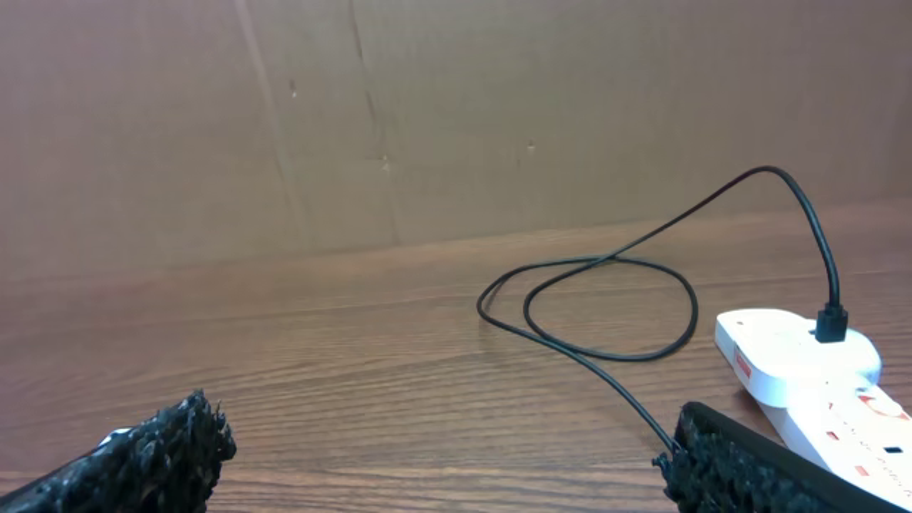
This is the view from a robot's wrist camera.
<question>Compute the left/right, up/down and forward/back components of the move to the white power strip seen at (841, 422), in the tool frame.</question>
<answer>right 22.1 cm, then down 12.5 cm, then forward 12.8 cm</answer>
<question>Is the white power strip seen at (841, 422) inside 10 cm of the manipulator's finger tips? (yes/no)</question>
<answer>no</answer>
